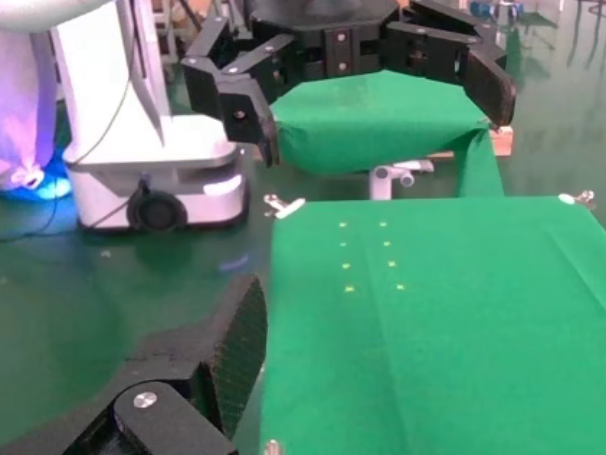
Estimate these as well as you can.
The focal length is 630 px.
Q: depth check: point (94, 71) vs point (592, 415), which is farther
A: Point (94, 71)
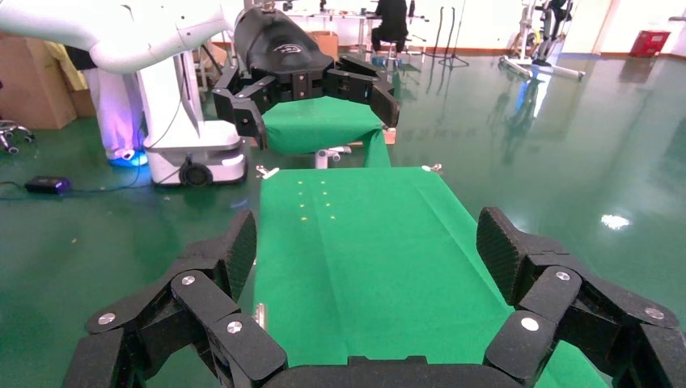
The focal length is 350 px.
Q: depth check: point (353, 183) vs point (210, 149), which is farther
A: Point (210, 149)
